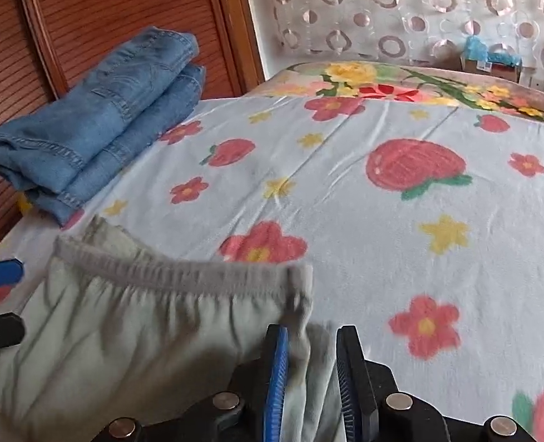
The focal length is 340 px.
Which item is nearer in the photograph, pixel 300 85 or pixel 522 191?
pixel 522 191

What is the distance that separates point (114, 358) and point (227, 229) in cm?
11.8

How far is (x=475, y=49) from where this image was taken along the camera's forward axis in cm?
143.3

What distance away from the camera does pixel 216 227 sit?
0.250m

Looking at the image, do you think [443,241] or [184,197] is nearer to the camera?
[443,241]

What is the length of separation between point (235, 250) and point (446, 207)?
141 millimetres

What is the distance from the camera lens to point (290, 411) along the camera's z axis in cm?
13.1

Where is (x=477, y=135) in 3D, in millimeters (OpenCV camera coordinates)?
(179, -80, 269)

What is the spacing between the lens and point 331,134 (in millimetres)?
311

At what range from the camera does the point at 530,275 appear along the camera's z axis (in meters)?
0.158

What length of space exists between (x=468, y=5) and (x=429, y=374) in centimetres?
193.2

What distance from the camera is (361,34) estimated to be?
177.5 cm

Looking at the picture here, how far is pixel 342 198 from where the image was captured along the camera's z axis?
0.241 m

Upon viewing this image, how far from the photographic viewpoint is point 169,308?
6.69 inches

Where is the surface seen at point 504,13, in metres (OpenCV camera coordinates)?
(1.122, -1.099, 1.267)

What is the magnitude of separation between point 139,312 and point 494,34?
1.982 m

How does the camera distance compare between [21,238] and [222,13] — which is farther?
[222,13]
